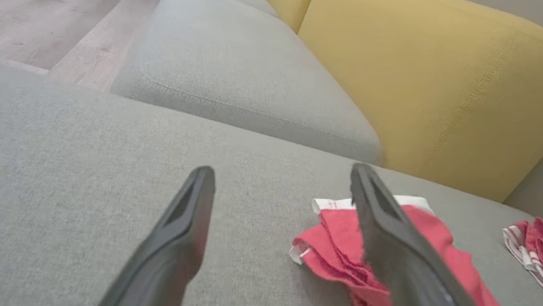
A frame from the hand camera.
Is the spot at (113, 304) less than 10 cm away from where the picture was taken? yep
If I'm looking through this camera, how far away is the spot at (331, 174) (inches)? 17.5 in
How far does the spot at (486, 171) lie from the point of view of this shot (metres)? 0.744 m
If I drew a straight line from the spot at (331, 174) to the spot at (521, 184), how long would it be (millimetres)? 644 mm
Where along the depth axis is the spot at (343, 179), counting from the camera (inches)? 17.5 in
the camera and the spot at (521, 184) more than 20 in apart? yep
